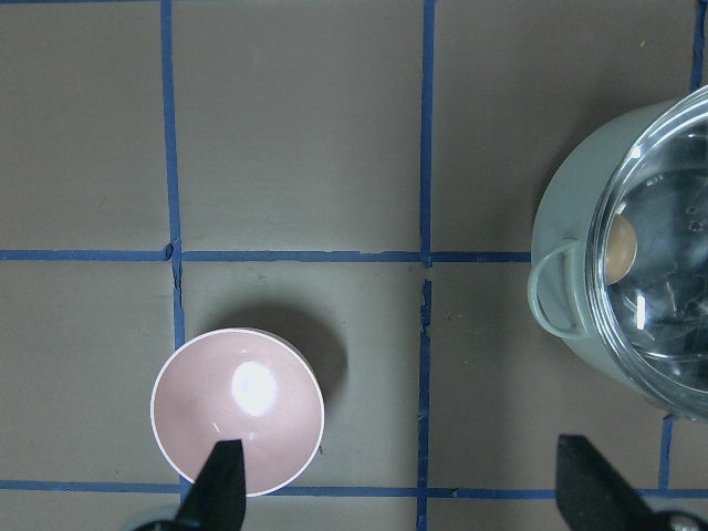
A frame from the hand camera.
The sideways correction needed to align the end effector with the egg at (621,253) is 19.6 cm right.
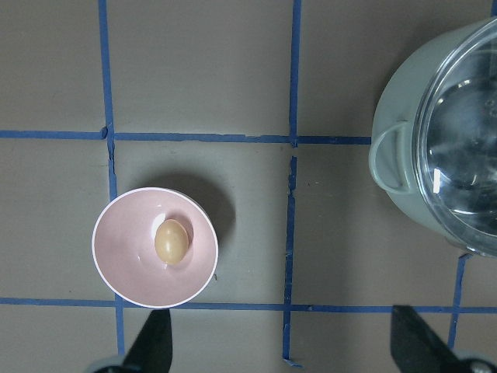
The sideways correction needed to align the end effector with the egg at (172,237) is 11.4 cm left.
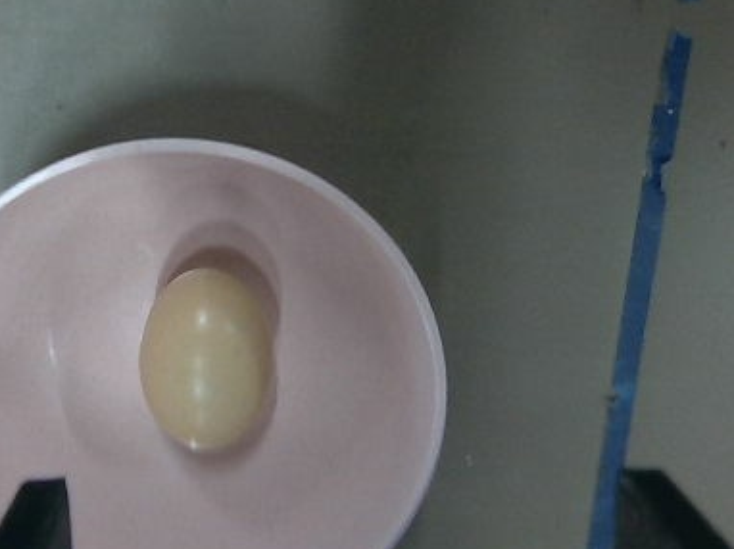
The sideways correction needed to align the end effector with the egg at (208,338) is 3.1 cm left.
